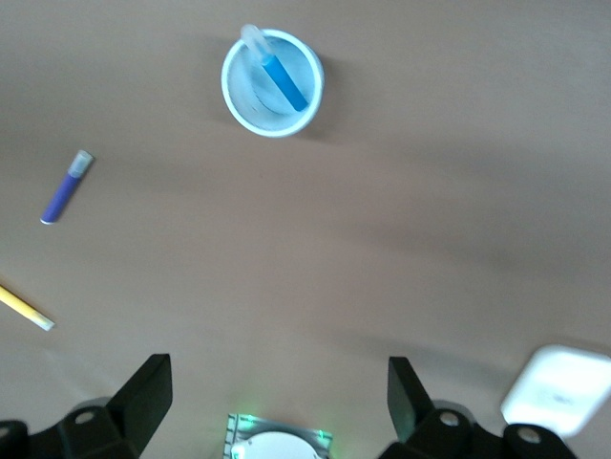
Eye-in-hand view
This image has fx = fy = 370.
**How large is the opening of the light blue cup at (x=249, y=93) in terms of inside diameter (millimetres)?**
83 mm

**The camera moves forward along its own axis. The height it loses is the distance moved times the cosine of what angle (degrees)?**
26°

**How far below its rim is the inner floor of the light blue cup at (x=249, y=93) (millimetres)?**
88 mm

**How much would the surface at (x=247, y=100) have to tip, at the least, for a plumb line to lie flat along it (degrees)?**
2°

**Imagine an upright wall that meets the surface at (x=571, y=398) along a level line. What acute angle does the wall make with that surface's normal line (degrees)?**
1°

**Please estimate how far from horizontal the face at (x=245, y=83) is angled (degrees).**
87°

